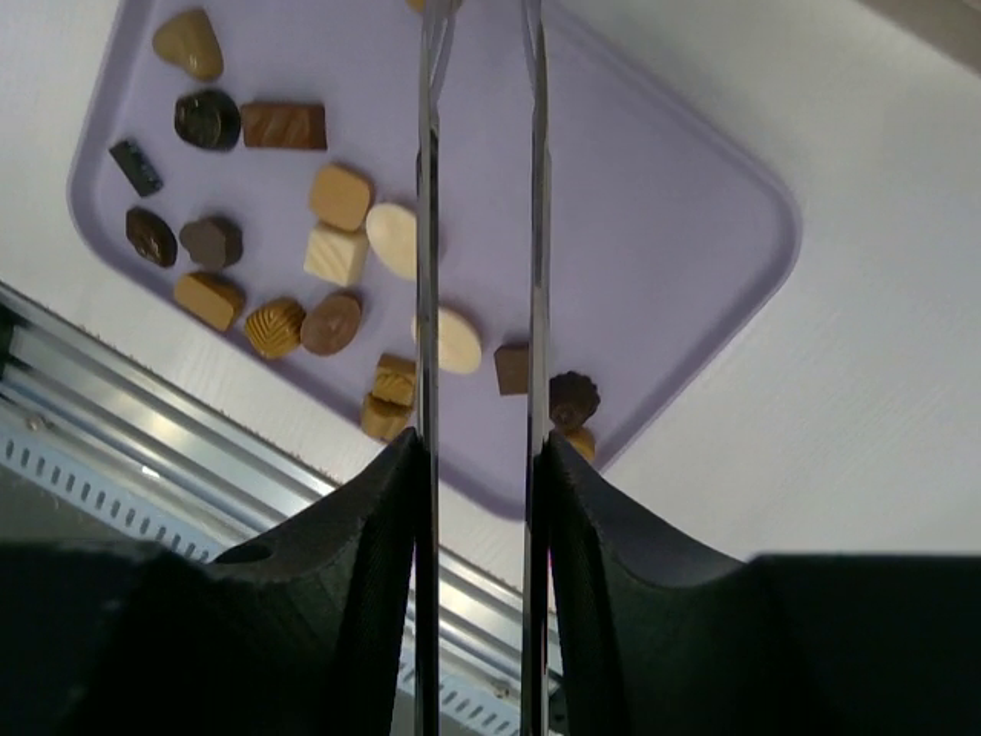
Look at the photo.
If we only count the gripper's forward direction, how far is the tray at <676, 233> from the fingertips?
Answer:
Approximately 0.139 m.
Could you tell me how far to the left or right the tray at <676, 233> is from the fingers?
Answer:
0.085 m to the right, more or less.
